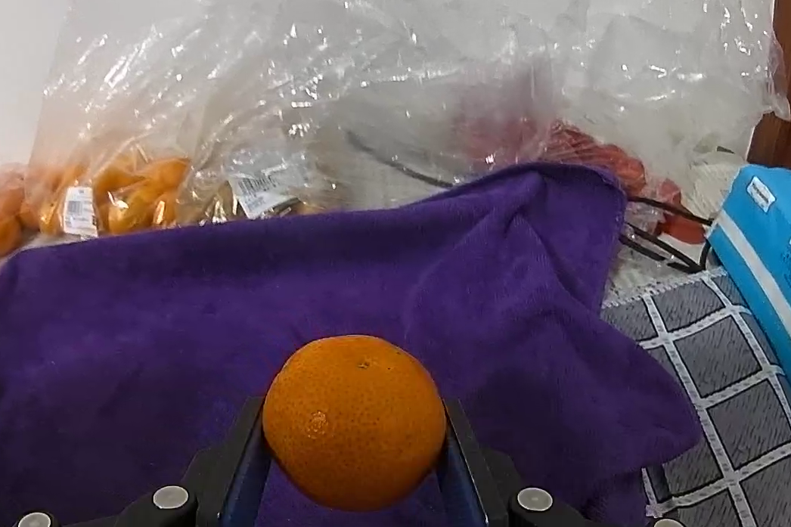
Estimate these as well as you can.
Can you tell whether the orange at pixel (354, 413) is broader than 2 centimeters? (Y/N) Y
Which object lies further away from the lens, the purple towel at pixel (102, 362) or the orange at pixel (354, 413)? The purple towel
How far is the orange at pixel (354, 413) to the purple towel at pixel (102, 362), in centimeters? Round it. 19 centimeters
